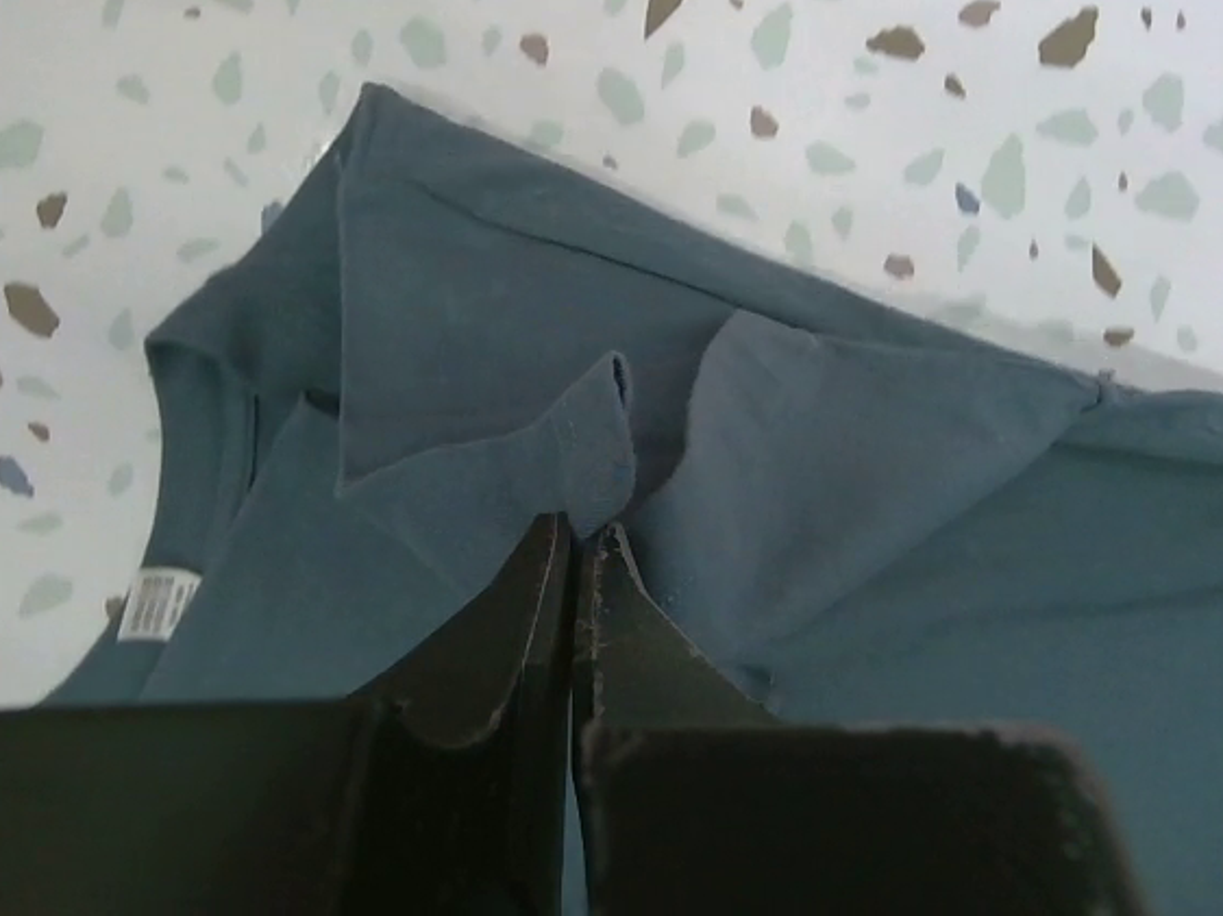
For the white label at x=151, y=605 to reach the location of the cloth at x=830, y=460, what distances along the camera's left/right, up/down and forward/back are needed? Right by 222 millimeters / up by 50 millimeters / back by 17 millimeters
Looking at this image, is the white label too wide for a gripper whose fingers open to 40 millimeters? No
